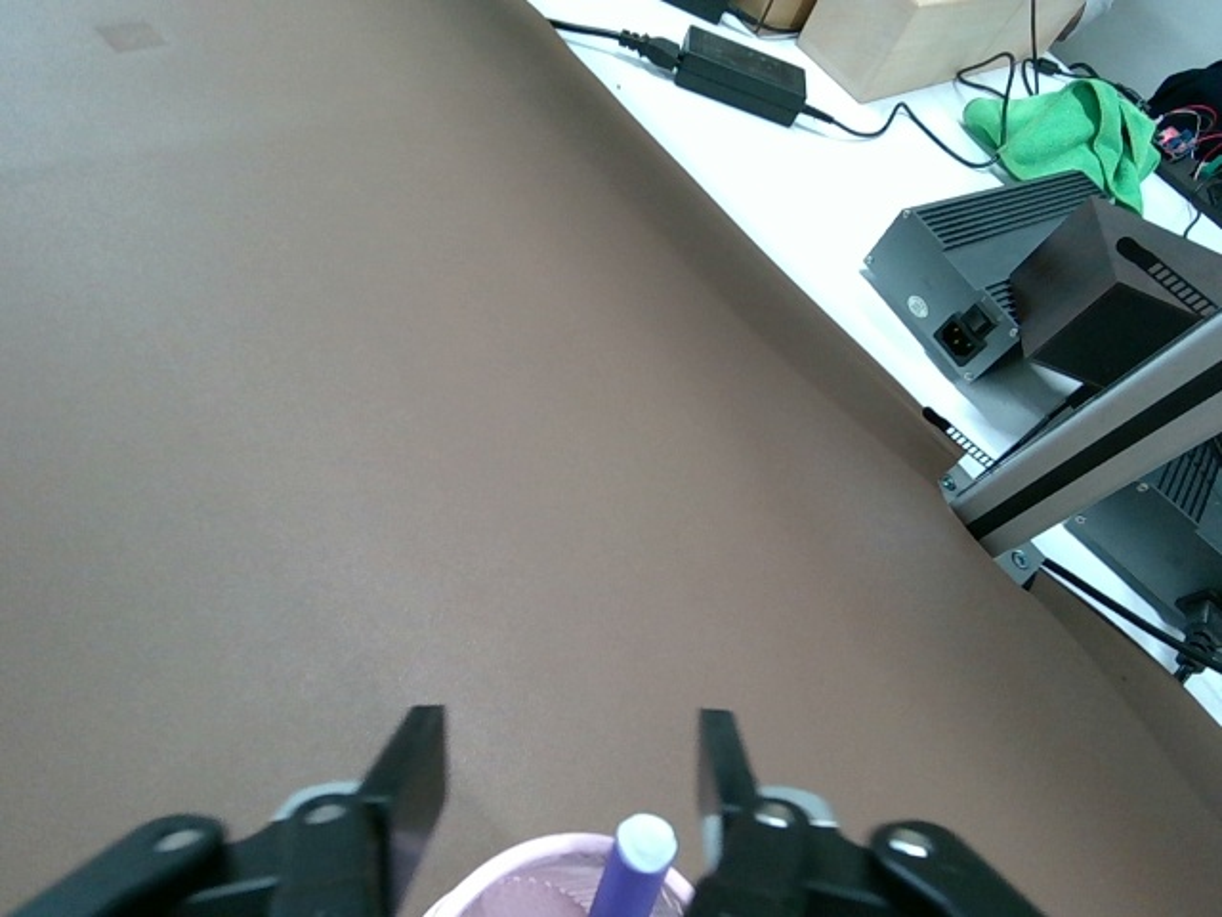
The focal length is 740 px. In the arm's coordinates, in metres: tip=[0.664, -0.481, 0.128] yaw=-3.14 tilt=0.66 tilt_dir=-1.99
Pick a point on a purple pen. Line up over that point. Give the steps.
Purple pen: at (631, 870)
Spot straight below the gripper: (484, 800)
Gap right in the picture: about 0.011 m
Gap up in the picture: about -0.025 m
Picture right, in the arm's axes = (cos(yaw), sin(yaw)) = (cos(-3.14), sin(-3.14)) = (-1.000, -0.002)
Picture up, in the arm's axes = (-sin(yaw), cos(yaw)) = (0.002, -1.000)
Move = gap right * picture right + gap up * picture up = 0.011 * (-1.000, -0.002) + (-0.025) * (0.002, -1.000) = (-0.011, 0.025) m
Target = tip + move = (0.664, -0.481) + (-0.011, 0.025) = (0.653, -0.456) m
Length of the move = sqrt((-0.011)^2 + 0.025^2) = 0.027 m
Lined up already (within 0.02 m)? 0.027 >= 0.02, so no
